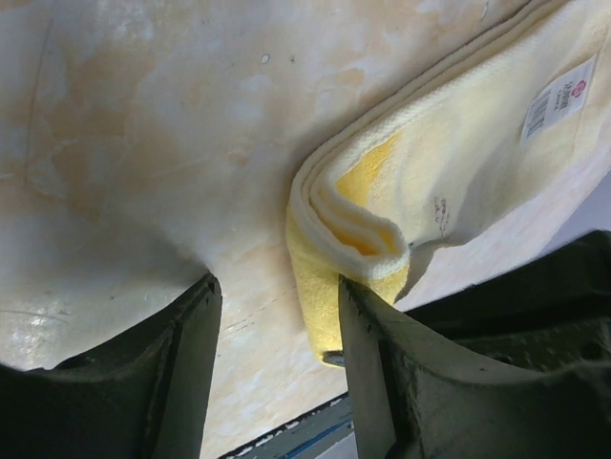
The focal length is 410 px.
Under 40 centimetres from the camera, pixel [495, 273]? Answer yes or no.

no

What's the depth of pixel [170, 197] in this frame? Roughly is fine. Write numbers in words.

eleven centimetres

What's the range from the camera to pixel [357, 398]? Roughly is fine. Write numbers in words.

eleven centimetres

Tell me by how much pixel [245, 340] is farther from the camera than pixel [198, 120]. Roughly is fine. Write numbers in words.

nine centimetres

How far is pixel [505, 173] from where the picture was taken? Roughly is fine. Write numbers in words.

twenty-four centimetres

